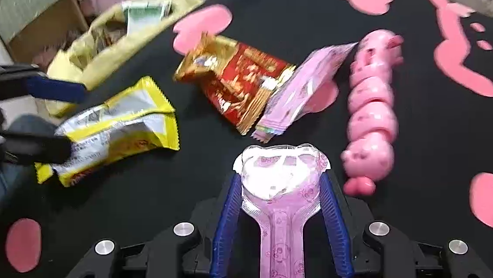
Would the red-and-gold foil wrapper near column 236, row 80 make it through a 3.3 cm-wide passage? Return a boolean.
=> false
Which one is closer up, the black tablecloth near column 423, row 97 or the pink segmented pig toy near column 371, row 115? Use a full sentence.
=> When the black tablecloth near column 423, row 97 and the pink segmented pig toy near column 371, row 115 are compared by distance to the camera, the closer is the pink segmented pig toy.
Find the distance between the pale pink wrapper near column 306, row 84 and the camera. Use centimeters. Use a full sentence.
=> The camera depth at the pale pink wrapper near column 306, row 84 is 18.4 cm.
